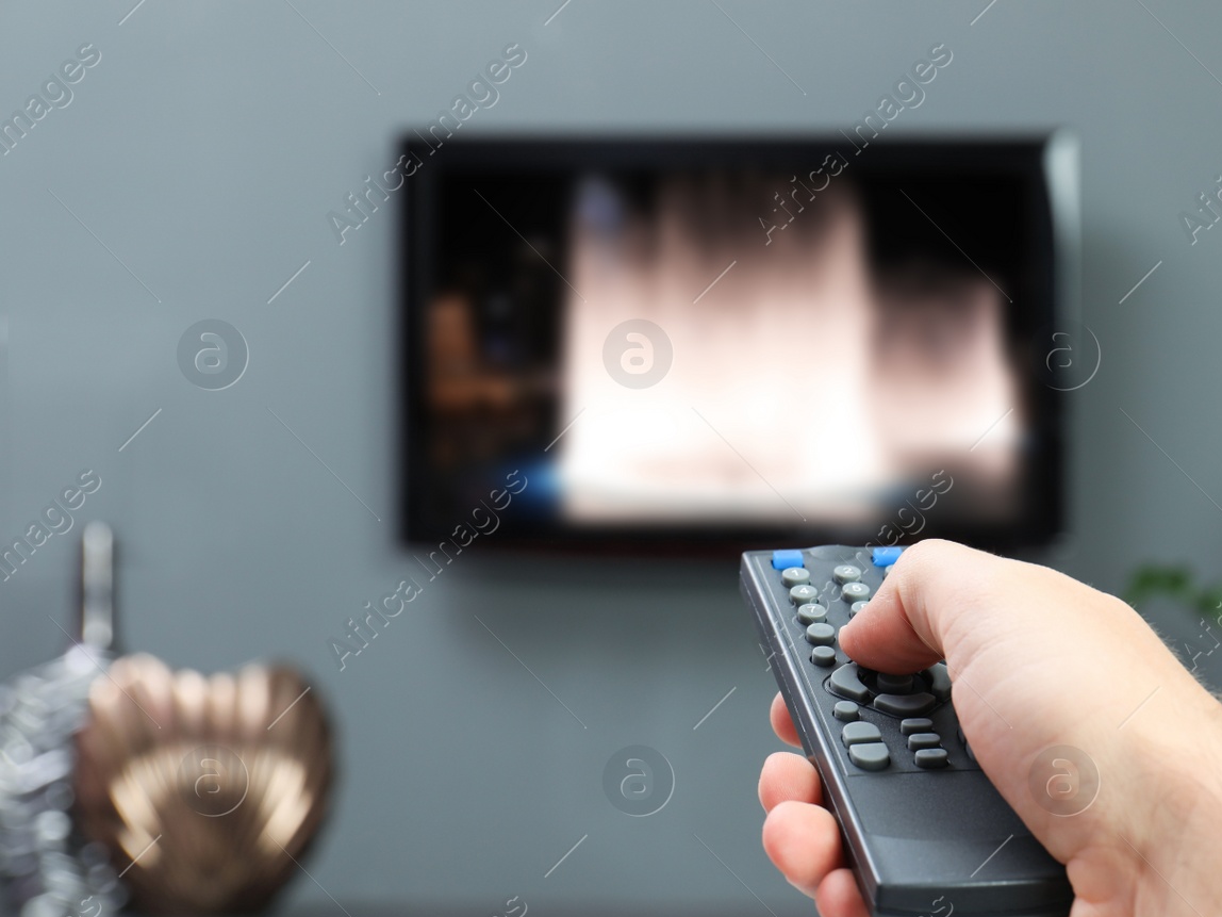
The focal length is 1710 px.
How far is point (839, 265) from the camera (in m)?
1.955
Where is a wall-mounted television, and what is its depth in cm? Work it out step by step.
Position in the image: (737, 340)
Edges: (405, 344), (1063, 334)
Apparent size = √((1063 - 405)² + (344 - 334)²) = 658 px
Physical size ≈ 75.3 cm
Distance = focal length · physical size / apparent size = 1710 · 75.3 / 658 = 195.7 cm
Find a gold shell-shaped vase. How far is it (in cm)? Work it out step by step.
Position in the image: (203, 784)
Edges: (132, 658), (268, 900)
Apparent size = √((268 - 132)² + (900 - 658)²) = 278 px
Physical size ≈ 28.2 cm
Distance = focal length · physical size / apparent size = 1710 · 28.2 / 278 = 173.5 cm
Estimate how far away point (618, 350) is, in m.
1.956
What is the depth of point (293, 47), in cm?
204.1
